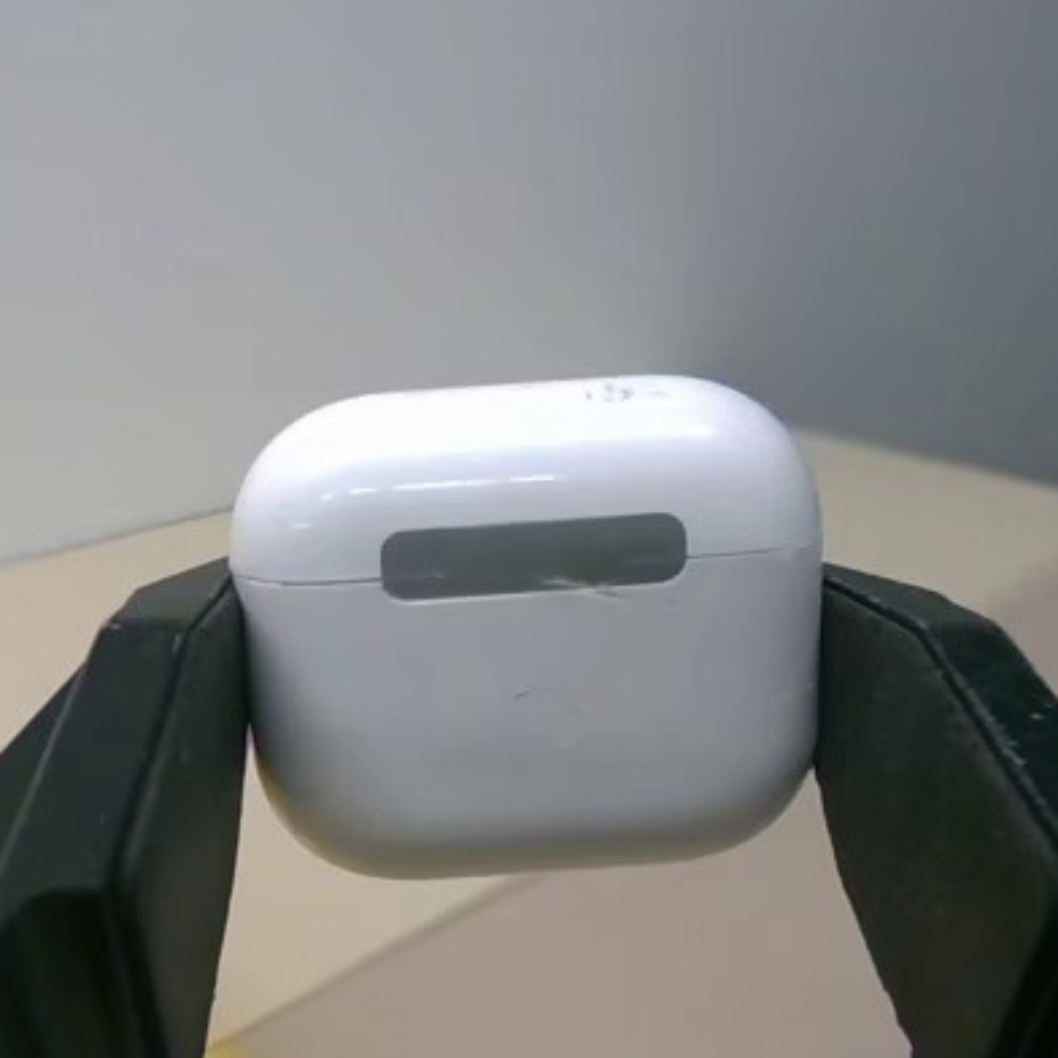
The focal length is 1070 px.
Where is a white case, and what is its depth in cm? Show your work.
Position in the image: (527, 597)
Endpoints: (249, 646), (817, 605)
Span in the image = √((817 − 249)² + (646 − 605)²) = 569 px
Actual span ≈ 4.7 cm
Distance from the camera = focal length × actual span ÷ span in the image = 1070 × 4.7 ÷ 569 = 8.8 cm
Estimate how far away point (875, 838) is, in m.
0.081
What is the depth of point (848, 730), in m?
0.087
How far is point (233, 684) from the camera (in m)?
0.089
